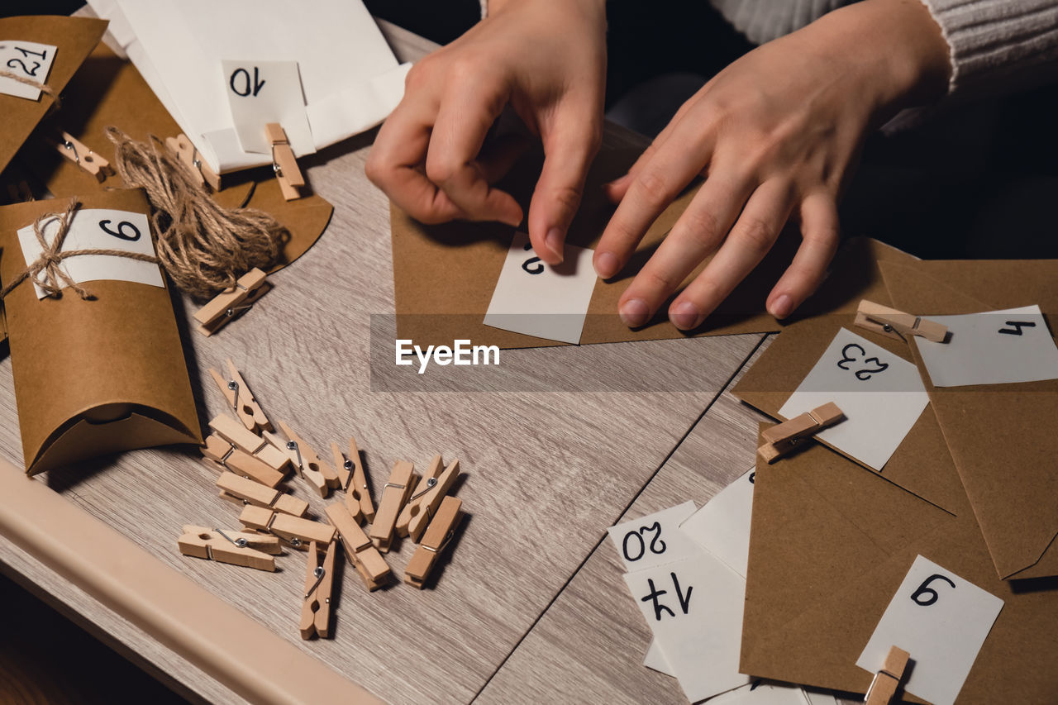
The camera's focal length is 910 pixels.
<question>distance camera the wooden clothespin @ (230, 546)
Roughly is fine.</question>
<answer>It's 31 cm away.</answer>
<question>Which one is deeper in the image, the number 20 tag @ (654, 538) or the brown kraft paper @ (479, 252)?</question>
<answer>The brown kraft paper sits farther back.</answer>
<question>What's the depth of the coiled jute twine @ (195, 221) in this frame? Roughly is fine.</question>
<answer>The camera is 36 cm from the coiled jute twine @ (195, 221).</answer>
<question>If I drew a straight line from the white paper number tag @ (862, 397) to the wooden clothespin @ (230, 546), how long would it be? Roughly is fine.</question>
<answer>Just about 23 cm.</answer>
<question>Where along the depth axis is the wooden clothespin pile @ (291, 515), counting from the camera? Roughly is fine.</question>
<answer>I'd estimate 32 cm.</answer>
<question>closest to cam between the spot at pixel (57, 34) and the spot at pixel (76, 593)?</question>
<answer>Should be the spot at pixel (76, 593).</answer>
